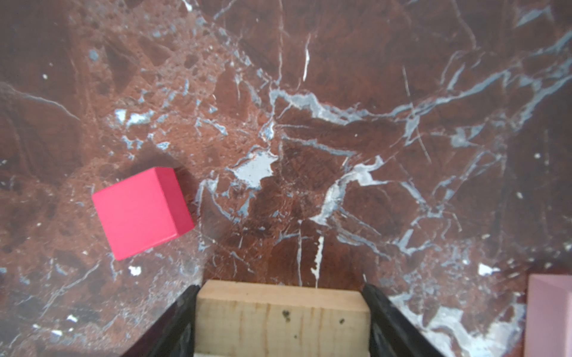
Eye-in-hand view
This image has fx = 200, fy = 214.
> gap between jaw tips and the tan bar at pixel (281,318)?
Around 1.1 cm, I'd say.
